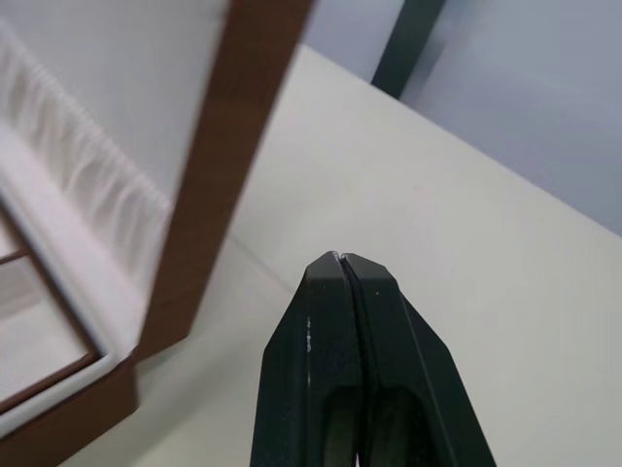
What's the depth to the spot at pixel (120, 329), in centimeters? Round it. roughly 16cm
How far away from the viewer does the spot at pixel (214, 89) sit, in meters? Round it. roughly 0.09m
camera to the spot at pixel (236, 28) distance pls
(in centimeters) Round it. roughly 9cm
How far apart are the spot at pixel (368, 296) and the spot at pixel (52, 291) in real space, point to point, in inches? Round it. roughly 6in
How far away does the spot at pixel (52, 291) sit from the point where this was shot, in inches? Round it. roughly 6in
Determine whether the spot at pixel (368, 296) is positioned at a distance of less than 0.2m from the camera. yes
